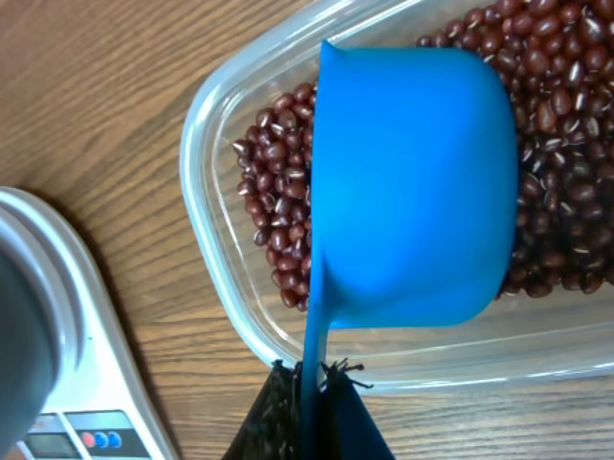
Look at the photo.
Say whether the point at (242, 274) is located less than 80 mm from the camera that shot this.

no

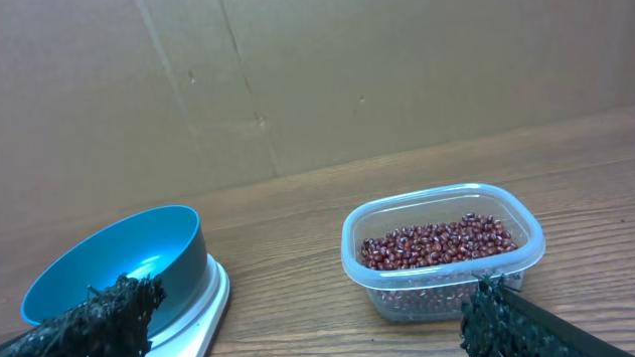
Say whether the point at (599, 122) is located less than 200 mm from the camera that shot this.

no

